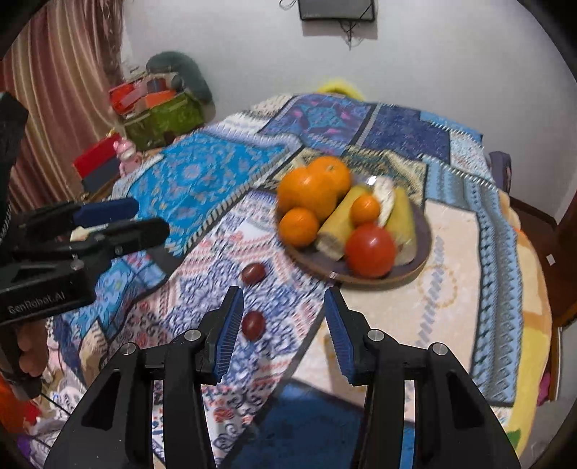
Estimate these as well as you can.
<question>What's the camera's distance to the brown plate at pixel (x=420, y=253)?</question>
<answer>About 21 cm</answer>
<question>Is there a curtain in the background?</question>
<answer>Yes, a curtain hangs at the left.</answer>
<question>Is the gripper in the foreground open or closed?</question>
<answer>Open</answer>
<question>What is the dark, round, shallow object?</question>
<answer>It is a plate.</answer>
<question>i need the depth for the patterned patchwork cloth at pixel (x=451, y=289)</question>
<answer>About 19 cm</answer>
